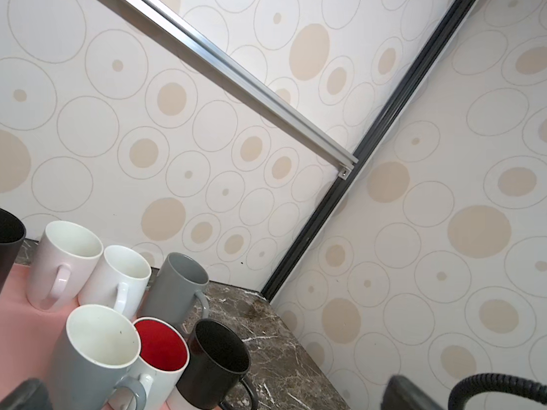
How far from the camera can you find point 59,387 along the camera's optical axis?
0.946ft

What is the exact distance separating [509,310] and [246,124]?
0.603 metres

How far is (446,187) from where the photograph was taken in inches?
32.89

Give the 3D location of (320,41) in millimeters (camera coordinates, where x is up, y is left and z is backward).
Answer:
(323, -90, -736)

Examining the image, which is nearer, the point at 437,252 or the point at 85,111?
the point at 85,111

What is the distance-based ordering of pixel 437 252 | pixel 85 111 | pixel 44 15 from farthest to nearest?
pixel 437 252 → pixel 85 111 → pixel 44 15

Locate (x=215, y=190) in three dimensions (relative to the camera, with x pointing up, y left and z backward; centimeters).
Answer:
(3.1, 14.1, -76.2)

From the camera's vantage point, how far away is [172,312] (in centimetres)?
51.2

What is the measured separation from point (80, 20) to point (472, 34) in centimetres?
88.5

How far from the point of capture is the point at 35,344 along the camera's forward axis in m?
0.365

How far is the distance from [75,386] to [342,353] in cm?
69.4

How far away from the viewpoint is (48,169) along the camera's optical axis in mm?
524

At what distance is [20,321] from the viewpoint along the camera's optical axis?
1.230 ft

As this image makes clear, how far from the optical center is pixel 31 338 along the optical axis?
1.206 ft

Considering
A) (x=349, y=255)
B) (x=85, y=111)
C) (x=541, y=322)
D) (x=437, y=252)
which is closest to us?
(x=85, y=111)

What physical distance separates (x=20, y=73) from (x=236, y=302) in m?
0.628

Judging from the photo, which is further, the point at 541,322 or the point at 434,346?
the point at 434,346

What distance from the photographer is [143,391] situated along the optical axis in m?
0.313

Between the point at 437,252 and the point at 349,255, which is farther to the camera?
the point at 349,255

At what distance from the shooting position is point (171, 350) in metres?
0.428

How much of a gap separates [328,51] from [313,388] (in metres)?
0.671

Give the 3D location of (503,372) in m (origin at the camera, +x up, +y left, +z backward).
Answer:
(-0.284, -0.405, -0.687)

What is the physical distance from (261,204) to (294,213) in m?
0.128
